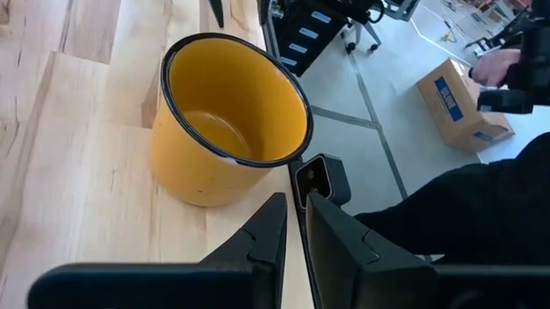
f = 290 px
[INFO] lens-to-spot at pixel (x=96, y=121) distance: 9.3 inches.
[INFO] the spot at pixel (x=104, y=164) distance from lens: 8.7 inches.
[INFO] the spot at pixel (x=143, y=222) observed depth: 8.5 inches.
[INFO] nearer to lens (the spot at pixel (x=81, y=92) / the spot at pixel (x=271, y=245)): The spot at pixel (x=271, y=245).
